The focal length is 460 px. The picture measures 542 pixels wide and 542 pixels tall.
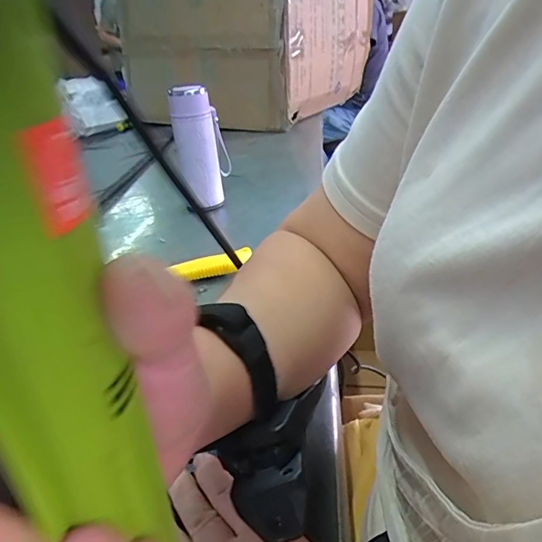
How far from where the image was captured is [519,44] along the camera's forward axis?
17.9cm

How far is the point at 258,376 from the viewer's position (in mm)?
211

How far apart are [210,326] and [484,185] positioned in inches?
4.96

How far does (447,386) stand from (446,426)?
1.6 cm

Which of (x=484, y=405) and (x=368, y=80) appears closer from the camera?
(x=484, y=405)

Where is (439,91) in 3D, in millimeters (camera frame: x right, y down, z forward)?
(81, -86, 221)

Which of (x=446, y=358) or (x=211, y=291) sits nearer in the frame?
(x=446, y=358)

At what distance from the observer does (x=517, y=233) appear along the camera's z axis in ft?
0.494

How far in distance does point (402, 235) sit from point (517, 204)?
0.157 ft

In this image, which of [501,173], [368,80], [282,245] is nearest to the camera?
[501,173]

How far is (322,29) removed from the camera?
149.4 cm

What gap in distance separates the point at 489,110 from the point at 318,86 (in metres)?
1.465

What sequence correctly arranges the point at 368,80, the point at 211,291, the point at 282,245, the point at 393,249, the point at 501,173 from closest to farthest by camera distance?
1. the point at 501,173
2. the point at 393,249
3. the point at 282,245
4. the point at 211,291
5. the point at 368,80

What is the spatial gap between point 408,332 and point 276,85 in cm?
129.6

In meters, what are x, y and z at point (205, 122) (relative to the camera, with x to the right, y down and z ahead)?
(-0.114, -0.259, 0.803)

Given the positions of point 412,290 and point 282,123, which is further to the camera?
point 282,123

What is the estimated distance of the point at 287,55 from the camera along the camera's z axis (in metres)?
1.333

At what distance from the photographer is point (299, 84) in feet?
4.661

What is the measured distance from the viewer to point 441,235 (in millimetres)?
179

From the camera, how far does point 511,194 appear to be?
16.5cm

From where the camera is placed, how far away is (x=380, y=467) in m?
0.283

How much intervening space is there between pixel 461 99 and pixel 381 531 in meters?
0.260

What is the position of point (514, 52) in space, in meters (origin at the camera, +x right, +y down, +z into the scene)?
(0.095, -0.085, 0.180)
